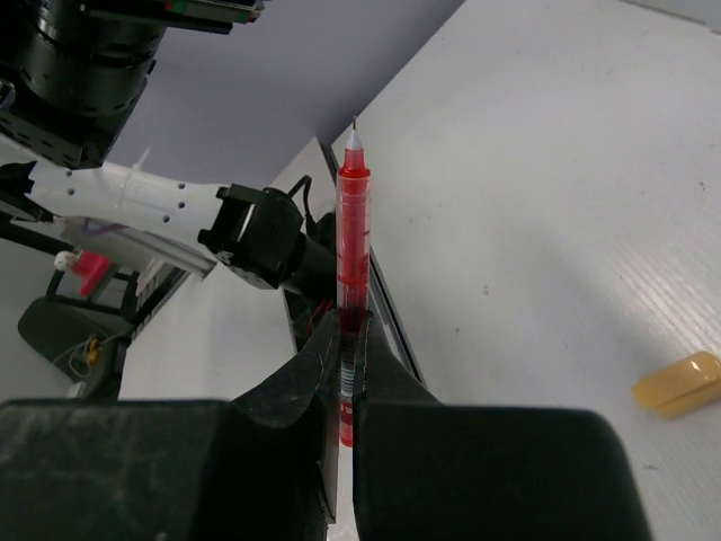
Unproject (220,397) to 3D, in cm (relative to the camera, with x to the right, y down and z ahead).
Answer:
(-19.6, 17.0, 57.5)

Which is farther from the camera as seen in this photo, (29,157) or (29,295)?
(29,295)

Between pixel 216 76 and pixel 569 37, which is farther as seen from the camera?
pixel 216 76

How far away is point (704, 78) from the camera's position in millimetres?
309

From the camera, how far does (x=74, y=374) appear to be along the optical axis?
247.4 centimetres

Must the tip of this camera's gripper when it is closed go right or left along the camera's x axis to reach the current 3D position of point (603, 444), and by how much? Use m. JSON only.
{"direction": "right", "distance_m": 0.023}

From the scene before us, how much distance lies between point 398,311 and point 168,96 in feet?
1.485

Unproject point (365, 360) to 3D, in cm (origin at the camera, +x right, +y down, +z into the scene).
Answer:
(-0.1, 2.1, 10.0)

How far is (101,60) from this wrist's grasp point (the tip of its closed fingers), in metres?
0.164

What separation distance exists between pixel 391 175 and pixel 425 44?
0.219 meters

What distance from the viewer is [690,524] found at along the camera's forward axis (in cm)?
21.6

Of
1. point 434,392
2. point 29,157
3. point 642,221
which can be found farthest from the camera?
point 29,157

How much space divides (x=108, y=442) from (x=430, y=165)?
1.552ft

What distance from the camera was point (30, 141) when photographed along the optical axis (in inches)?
10.10

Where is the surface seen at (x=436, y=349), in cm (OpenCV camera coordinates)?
(5.5, 6.9, 36.9)

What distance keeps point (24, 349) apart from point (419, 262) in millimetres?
2838

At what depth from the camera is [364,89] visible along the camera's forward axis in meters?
0.666

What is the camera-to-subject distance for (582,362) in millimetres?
284

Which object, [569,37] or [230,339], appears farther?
[230,339]

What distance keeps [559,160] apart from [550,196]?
35mm

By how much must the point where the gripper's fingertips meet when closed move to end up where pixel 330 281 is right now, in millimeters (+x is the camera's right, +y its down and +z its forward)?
(-37, -4, 326)

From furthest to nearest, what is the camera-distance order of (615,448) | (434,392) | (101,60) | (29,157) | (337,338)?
(29,157) → (434,392) → (101,60) → (337,338) → (615,448)

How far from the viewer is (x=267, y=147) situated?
691 millimetres

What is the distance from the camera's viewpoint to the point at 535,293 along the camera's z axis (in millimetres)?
329

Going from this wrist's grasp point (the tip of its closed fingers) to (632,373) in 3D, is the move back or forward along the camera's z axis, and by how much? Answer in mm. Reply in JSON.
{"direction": "forward", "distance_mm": 112}

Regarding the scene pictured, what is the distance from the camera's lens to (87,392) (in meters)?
2.332

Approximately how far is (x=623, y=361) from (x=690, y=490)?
7.3 centimetres
